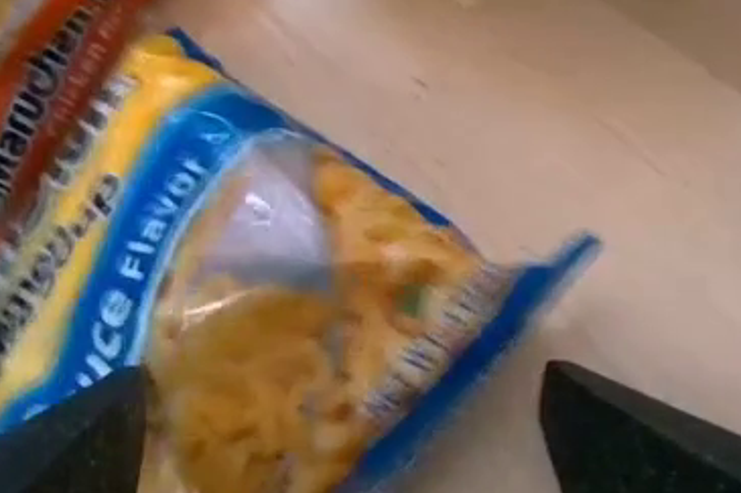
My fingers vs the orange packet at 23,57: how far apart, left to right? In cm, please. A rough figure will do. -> Something like 8 cm to the left.
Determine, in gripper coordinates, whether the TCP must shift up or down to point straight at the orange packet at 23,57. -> You'd move up.
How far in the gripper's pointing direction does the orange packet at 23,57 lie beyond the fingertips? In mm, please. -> 83 mm forward.
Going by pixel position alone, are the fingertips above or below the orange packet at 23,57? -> The fingertips appear below the orange packet at 23,57 in the image.
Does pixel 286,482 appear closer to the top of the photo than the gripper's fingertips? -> No.
